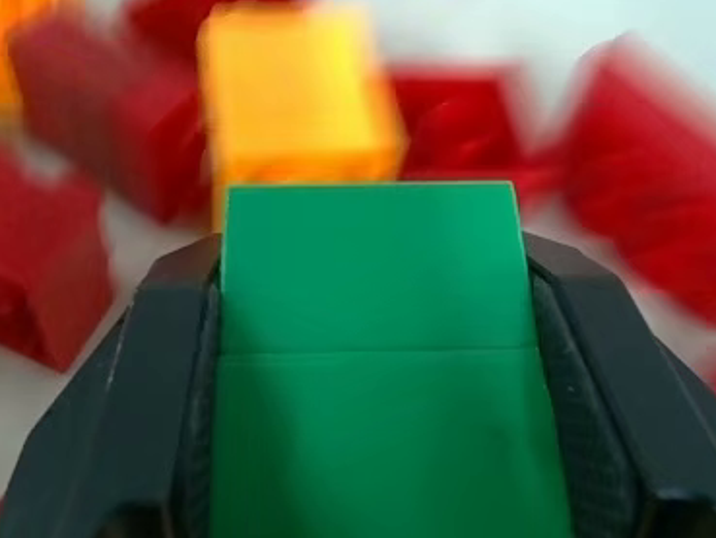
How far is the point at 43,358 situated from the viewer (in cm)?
14.6

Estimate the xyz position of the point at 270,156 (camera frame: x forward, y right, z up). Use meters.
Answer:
(0.139, -0.016, 0.021)

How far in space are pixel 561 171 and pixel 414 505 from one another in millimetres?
118

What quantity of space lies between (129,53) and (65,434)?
0.115 m

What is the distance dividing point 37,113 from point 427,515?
0.135m

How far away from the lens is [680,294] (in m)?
0.168

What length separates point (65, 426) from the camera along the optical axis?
0.208 ft

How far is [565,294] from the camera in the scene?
78 millimetres

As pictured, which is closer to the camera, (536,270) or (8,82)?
(536,270)

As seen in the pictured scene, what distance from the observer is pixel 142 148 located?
153 millimetres

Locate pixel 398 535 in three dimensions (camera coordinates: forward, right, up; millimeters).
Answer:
(70, 3, -23)

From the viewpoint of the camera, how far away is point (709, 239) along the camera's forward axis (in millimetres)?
156

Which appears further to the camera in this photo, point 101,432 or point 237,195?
point 237,195

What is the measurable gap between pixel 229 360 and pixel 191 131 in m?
0.093

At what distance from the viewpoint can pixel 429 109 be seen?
0.557ft

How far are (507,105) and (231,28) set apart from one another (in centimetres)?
6.5

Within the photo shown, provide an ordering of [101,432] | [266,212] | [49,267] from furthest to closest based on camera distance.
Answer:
1. [49,267]
2. [266,212]
3. [101,432]

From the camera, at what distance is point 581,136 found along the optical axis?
0.166 m

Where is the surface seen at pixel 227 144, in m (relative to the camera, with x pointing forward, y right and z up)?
(0.140, -0.024, 0.023)

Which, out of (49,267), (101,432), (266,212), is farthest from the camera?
(49,267)

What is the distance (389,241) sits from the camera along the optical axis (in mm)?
83

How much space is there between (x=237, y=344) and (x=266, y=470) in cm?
1.3

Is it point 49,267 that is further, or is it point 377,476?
point 49,267
